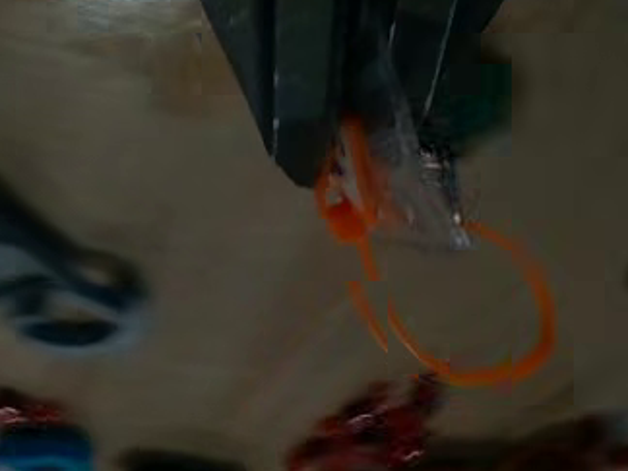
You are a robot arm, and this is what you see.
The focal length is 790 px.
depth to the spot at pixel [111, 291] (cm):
34.9
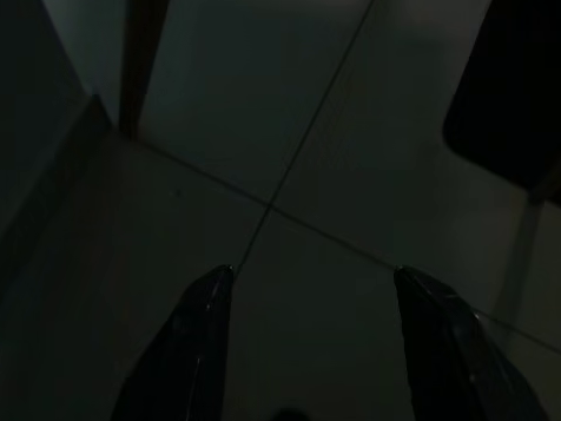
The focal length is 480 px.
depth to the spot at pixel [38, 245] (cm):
66.8
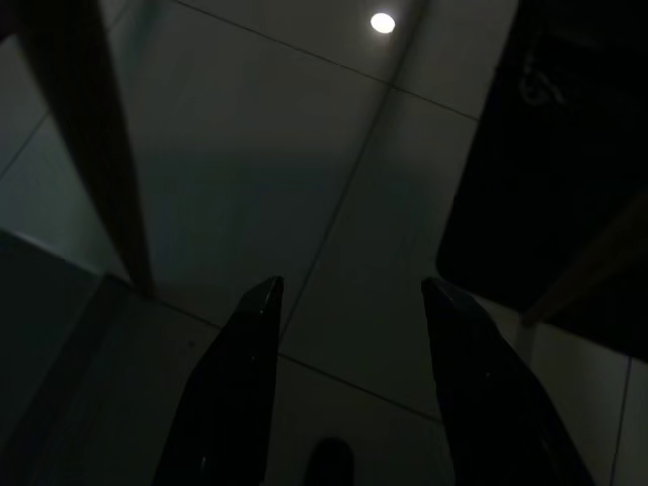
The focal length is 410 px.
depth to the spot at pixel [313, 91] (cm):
86.4
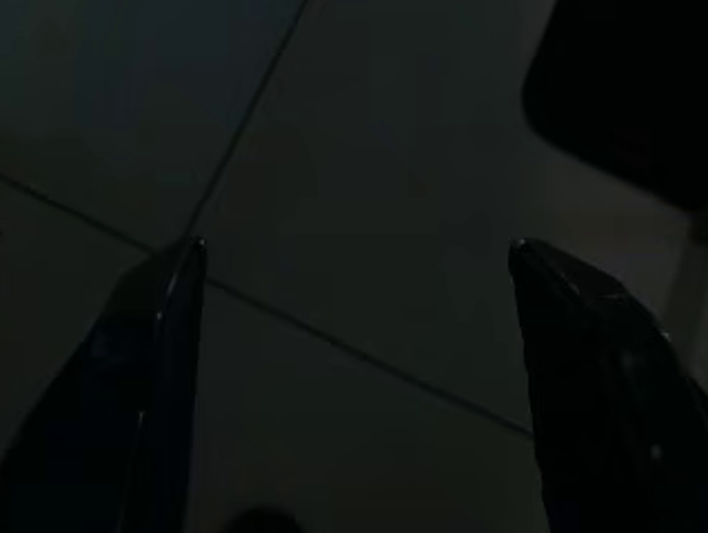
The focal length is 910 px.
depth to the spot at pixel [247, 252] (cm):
71.7
